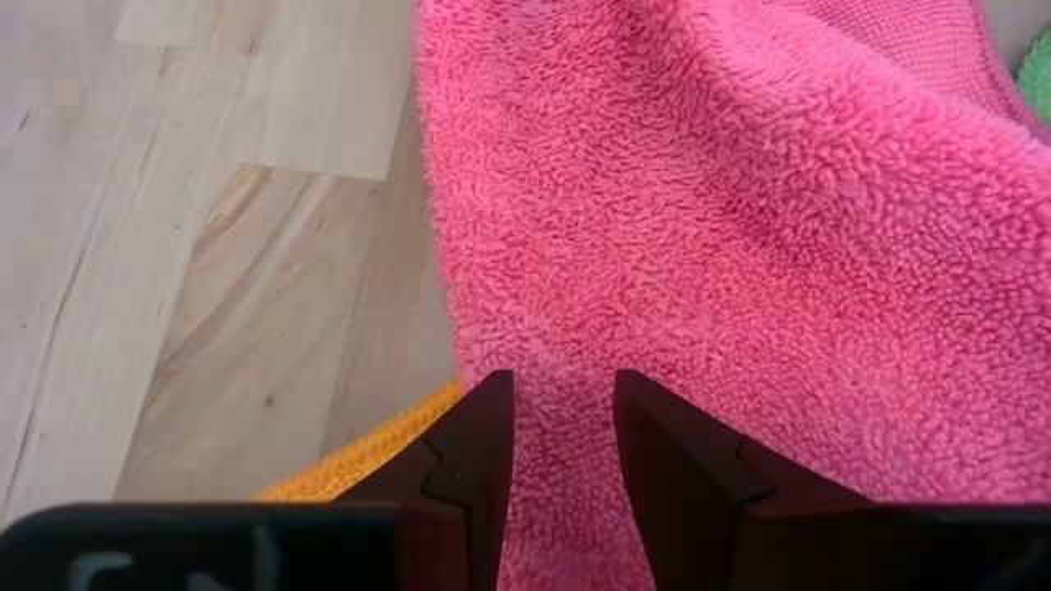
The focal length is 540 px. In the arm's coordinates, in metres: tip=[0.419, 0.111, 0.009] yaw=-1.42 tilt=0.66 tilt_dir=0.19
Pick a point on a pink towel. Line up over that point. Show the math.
Pink towel: at (723, 215)
Where the gripper would land: (570, 393)
Error right in the picture ~ 0.038 m
Error up in the picture ~ 0.042 m
Picture right, in the arm's axes = (cos(yaw), sin(yaw)) = (cos(-1.42), sin(-1.42)) = (0.150, -0.989)
Picture up, in the arm's axes = (-sin(yaw), cos(yaw)) = (0.989, 0.150)
Move = error right * picture right + error up * picture up = 0.038 * (0.150, -0.989) + 0.042 * (0.989, 0.150) = (0.047, -0.031) m
New position = tip + move = (0.419, 0.111) + (0.047, -0.031) = (0.466, 0.080) m
Length of the move = sqrt(0.047**2 + (-0.031)**2) = 0.056 m
Lined up to begin with (within 0.02 m)? 0.056 >= 0.02, so no
